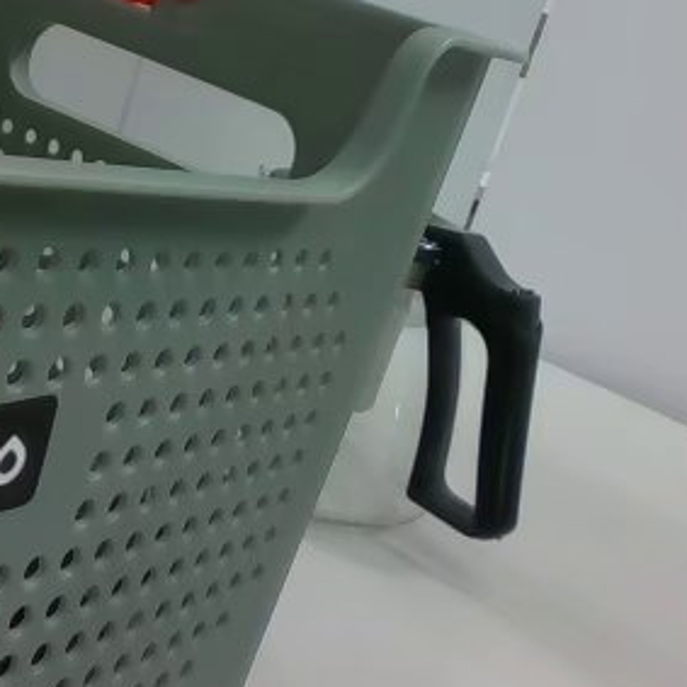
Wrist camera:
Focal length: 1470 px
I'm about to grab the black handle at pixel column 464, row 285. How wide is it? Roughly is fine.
Around 0.04 meters across.
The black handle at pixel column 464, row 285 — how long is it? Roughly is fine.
Looks like 0.11 meters.
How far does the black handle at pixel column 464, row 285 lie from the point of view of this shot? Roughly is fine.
Maybe 0.54 meters.
